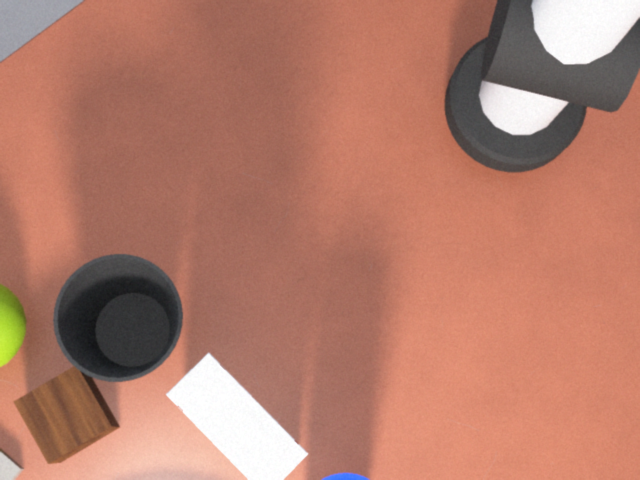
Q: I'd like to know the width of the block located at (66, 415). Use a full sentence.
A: The block located at (66, 415) measures 5.8 cm across.
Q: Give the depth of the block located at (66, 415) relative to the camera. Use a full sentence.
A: Looking through the camera, the block located at (66, 415) is about 82.6 cm away.
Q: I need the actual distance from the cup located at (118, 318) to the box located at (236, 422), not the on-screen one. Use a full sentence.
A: The distance from the cup located at (118, 318) to the box located at (236, 422) is 21.9 cm.
